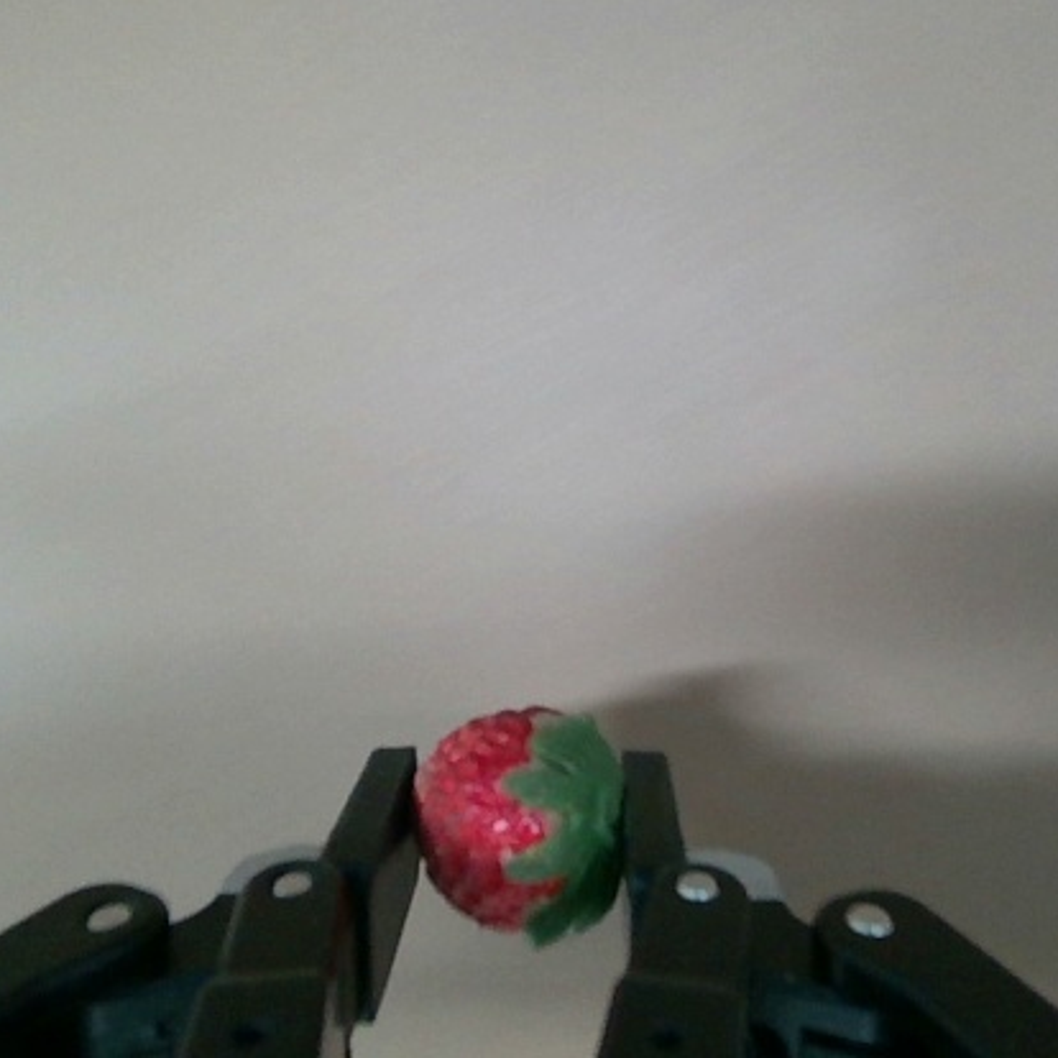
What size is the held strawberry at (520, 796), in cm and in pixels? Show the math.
Real span: about 2.8 cm
Opposite edges: (520, 711), (520, 934)
Span in pixels = 934 - 711 = 223 px
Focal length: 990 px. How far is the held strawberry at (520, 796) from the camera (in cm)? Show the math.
Depth = focal length * real span / span in pixels = 990 * 2.8 / 223 = 12.4 cm
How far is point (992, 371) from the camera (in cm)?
17.8
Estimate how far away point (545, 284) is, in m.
0.201
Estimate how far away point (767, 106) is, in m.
0.188
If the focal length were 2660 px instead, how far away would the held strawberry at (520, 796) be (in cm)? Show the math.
Depth = focal length * real span / span in pixels = 2660 * 2.8 / 223 = 33.4 cm
